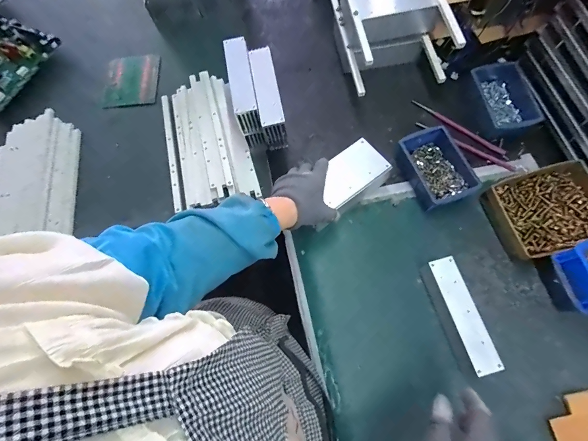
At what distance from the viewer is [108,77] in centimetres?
76.3

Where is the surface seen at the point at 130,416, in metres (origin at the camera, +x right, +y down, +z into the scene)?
(-0.085, 0.102, 0.165)

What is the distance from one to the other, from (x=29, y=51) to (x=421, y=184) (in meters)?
0.952

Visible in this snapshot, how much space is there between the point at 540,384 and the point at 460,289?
190 mm

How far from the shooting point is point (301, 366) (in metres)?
0.422

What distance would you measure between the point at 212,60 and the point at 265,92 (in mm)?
518

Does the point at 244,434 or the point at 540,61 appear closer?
the point at 244,434

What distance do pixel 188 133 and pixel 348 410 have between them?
613mm

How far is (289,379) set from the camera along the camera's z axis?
0.387 metres

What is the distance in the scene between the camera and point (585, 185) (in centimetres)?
55.9

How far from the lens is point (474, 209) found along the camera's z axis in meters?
0.581

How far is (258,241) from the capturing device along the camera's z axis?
0.412 metres

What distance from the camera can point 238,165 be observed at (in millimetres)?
625

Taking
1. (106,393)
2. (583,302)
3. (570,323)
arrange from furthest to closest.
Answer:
(570,323), (583,302), (106,393)

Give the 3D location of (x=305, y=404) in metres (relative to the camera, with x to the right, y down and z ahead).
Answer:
(0.014, 0.222, 0.383)

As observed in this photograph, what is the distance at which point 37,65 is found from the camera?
785mm

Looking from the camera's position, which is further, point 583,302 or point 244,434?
point 583,302

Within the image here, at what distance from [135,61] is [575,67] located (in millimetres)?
915

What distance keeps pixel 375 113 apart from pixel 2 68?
34.75 inches

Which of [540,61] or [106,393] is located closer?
[106,393]

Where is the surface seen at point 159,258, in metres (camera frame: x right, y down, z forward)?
(-0.135, 0.038, 0.319)

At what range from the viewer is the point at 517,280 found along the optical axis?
1.756 feet

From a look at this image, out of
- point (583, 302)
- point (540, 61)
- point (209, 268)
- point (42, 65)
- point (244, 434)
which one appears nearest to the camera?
point (244, 434)
